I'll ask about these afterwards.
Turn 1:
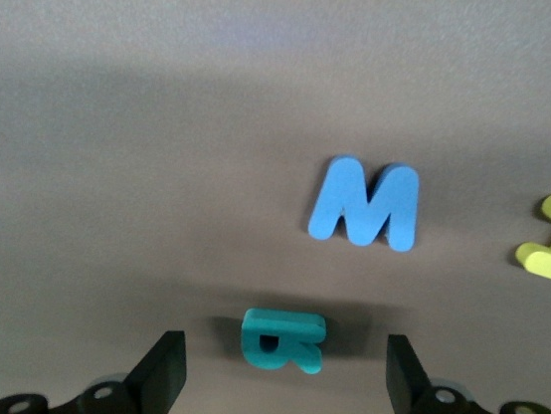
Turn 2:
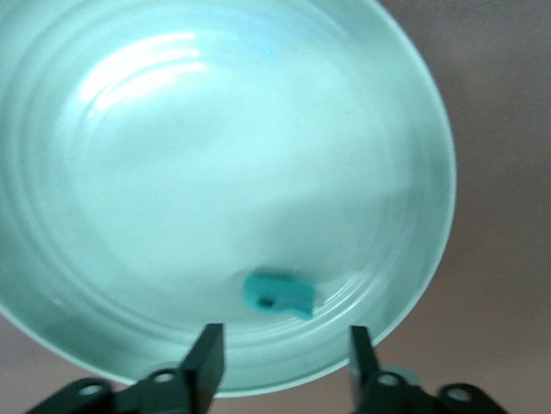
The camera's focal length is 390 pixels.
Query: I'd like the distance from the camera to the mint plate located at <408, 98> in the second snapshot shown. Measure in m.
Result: 0.141 m
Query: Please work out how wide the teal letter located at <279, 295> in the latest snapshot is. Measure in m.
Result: 0.019 m
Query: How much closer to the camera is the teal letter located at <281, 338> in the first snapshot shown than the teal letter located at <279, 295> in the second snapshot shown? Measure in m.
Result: 0.028 m
